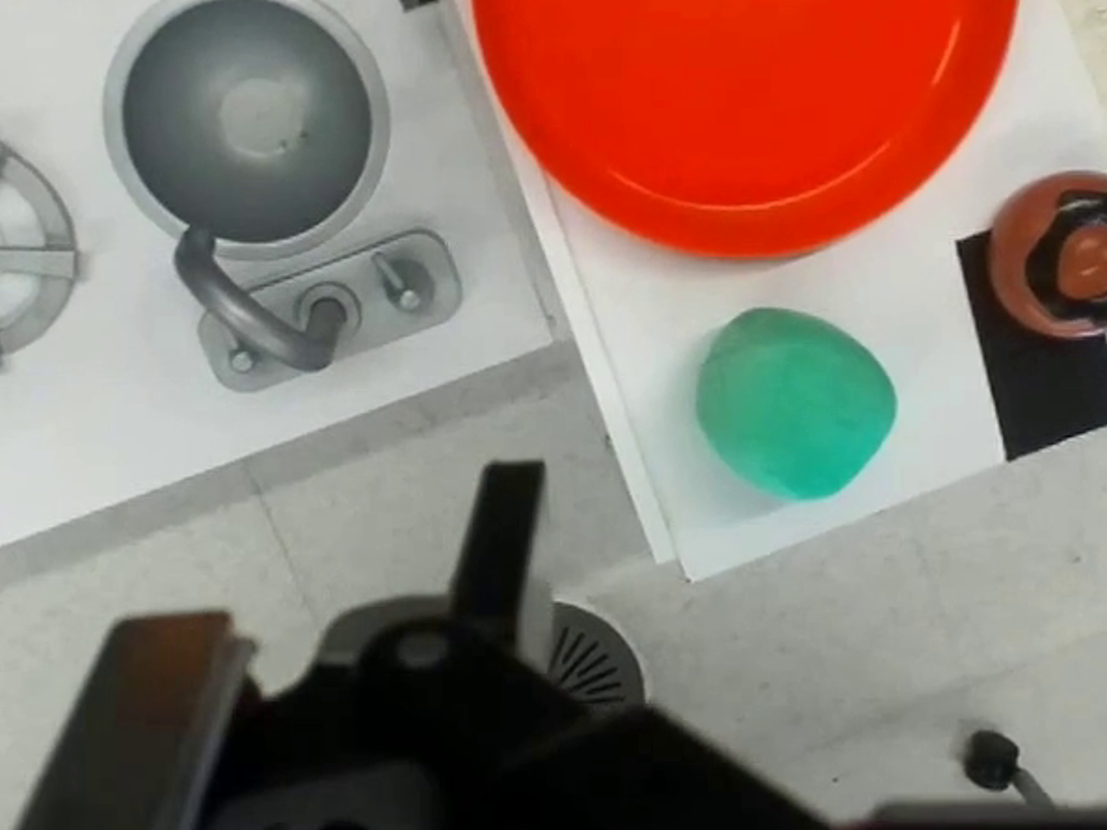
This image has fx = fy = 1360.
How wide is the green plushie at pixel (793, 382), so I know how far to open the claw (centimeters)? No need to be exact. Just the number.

6

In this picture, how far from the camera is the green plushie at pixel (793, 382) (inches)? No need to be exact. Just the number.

17

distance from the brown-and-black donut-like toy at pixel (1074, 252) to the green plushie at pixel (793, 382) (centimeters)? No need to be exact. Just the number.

11

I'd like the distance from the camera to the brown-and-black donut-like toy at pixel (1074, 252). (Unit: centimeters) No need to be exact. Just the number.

47

